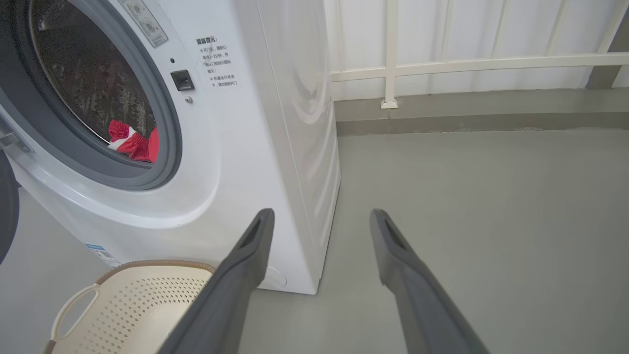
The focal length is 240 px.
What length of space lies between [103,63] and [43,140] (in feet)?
0.834

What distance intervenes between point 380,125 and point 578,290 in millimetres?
740

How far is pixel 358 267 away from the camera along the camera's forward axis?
1.803 feet

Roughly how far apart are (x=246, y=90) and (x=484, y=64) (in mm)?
1021

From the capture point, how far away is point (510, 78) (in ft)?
3.260

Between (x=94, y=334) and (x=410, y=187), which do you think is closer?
(x=94, y=334)

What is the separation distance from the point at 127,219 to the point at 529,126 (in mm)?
1259

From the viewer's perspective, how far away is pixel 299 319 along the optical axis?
1.574 feet

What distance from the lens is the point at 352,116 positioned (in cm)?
103.1

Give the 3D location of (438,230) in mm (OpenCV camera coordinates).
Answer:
(308, 133, 595)

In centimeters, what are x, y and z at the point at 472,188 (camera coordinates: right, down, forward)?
(45.9, 3.3, 68.8)

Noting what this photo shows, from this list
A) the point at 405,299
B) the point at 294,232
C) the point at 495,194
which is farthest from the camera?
the point at 495,194

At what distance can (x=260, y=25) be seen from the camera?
24.4cm

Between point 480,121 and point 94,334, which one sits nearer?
point 94,334

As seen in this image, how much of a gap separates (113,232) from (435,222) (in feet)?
2.436

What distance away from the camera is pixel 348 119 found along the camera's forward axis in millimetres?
1021

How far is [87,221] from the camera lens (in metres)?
0.488

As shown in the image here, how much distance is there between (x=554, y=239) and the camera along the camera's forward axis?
51.8 cm

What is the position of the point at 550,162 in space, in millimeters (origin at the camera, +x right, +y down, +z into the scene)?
(726, -43, 716)

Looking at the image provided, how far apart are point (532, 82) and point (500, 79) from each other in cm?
13.0

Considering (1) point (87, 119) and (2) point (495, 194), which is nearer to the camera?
(1) point (87, 119)

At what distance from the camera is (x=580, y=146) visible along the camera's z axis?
0.748m

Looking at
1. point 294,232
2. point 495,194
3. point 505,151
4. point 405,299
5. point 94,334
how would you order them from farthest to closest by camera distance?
point 505,151 > point 495,194 > point 94,334 > point 294,232 > point 405,299
